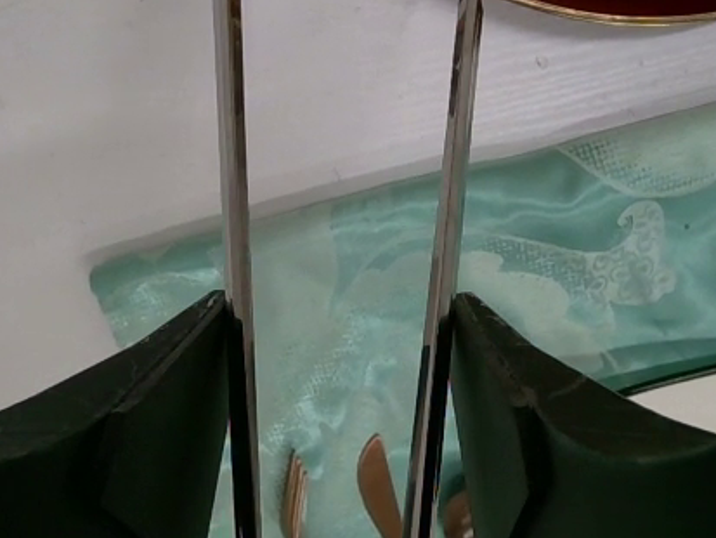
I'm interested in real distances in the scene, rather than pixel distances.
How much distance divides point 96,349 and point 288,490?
104 mm

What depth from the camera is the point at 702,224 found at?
0.264 m

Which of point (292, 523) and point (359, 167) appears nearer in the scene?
point (359, 167)

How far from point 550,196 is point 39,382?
227 millimetres

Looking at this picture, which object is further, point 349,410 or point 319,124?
point 349,410

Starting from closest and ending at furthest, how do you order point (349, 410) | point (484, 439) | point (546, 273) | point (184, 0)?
point (484, 439) < point (184, 0) < point (546, 273) < point (349, 410)

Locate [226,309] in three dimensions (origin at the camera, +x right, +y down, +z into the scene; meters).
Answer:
(-0.027, 0.008, 0.139)

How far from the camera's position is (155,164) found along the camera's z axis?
0.263 m

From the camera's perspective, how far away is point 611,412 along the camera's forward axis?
81mm

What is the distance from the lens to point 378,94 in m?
0.254

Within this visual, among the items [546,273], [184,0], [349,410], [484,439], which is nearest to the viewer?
[484,439]

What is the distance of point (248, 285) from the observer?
0.267 m

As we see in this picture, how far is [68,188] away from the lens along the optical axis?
266mm

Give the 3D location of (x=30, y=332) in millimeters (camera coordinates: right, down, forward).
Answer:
(-138, 26, 287)

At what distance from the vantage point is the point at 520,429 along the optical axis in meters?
0.076

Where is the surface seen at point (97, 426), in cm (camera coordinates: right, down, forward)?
(-3.0, 1.8, 7.9)

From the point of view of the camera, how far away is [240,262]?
267mm

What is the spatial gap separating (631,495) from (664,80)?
0.800ft

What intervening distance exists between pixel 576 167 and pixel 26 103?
210 millimetres

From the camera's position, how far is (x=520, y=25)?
24.5 centimetres

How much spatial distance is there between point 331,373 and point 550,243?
0.344 ft

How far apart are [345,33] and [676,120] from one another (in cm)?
12.8

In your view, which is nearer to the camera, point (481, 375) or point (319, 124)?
point (481, 375)
